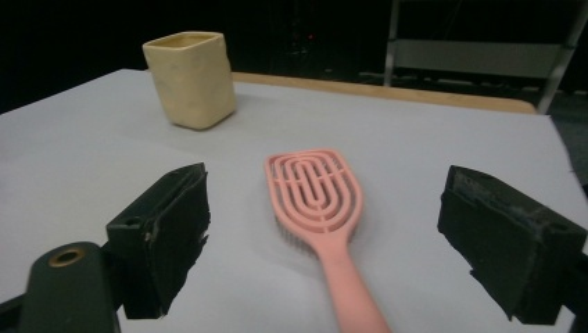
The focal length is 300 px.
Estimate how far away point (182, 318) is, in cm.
20.0
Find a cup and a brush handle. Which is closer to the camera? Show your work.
Cup: pixel (186, 58), depth: about 35.5 cm
Brush handle: pixel (359, 317), depth: about 16.9 cm
Compare the depths: 16.9 < 35.5
Closer: brush handle
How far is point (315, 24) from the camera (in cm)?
196.5
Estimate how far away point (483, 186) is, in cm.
7.8
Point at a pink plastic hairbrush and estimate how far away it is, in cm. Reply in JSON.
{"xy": [315, 190], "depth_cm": 25.3}
